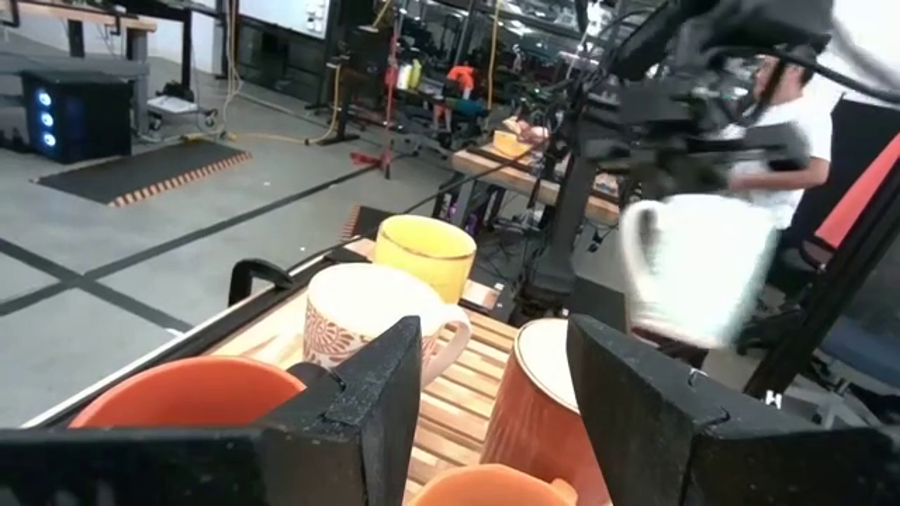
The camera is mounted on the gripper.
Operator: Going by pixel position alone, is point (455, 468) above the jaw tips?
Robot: no
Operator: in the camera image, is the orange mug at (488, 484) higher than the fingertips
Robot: no
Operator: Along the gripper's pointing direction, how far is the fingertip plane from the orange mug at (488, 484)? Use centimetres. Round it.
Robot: 6 centimetres
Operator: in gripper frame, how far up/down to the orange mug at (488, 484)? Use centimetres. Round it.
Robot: down by 11 centimetres
